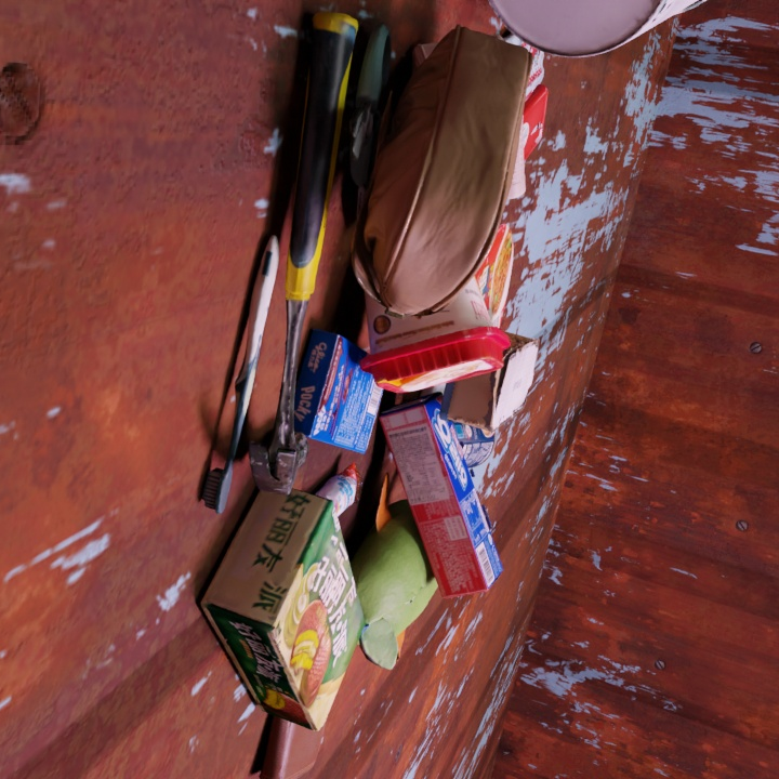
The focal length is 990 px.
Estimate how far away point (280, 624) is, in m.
0.789
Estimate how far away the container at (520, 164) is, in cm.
82.8
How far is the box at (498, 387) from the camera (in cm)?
101.7
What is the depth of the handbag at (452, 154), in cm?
70.1
